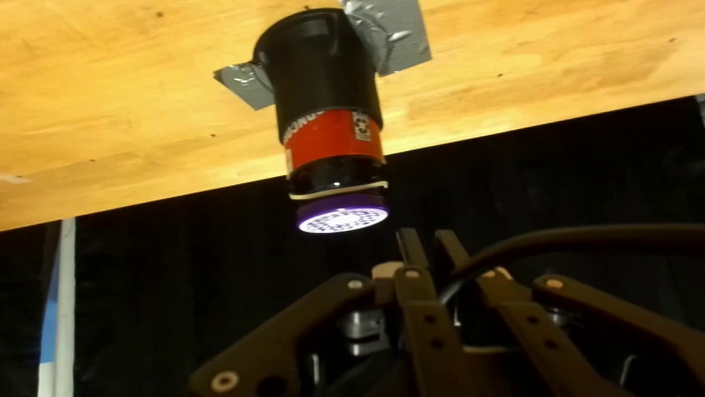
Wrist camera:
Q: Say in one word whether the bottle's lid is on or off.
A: On
Q: Of the point @ column 339, row 191 and the surface at column 240, row 276, which lies nearer to the camera?
A: point @ column 339, row 191
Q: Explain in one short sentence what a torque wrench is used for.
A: A torque wrench is used to tighten bolts or nuts to a specific torque.
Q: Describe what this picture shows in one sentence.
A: A dark gripper is near a bottle with a red label and a purple-rimmed cap, which sits in a black holder taped to a wooden surface.
